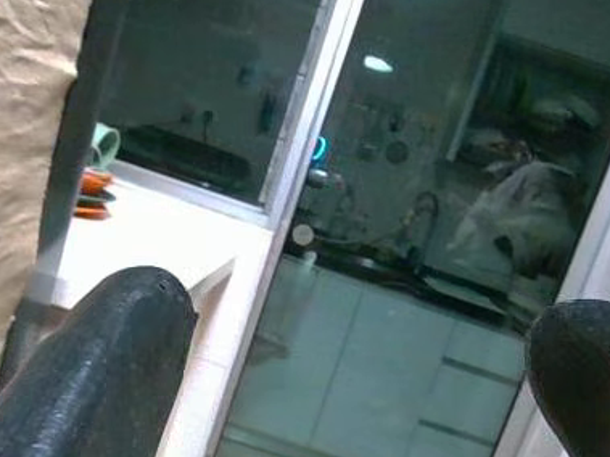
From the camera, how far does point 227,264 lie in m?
1.024

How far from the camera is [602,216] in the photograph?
118.1 centimetres

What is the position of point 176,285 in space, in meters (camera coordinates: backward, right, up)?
(-0.102, -0.020, -0.009)

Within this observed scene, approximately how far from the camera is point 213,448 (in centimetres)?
122.7

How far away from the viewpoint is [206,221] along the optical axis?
1.085 m

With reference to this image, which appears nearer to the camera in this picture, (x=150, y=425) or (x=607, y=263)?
(x=150, y=425)

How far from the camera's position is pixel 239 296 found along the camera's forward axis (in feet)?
3.620

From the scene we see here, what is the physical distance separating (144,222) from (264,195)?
218 millimetres

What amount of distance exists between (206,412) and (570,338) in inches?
42.98

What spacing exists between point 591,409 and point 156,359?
0.058m

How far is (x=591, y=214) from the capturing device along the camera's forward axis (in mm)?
1190

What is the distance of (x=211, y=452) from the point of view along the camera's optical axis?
1.274 meters

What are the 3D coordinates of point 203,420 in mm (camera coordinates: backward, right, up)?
(-1119, -176, -332)

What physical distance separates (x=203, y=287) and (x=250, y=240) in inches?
8.50

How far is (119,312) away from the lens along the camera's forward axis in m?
0.081

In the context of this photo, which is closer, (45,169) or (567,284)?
(45,169)

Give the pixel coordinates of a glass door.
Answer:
(362,298)

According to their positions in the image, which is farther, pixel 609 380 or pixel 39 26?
pixel 39 26
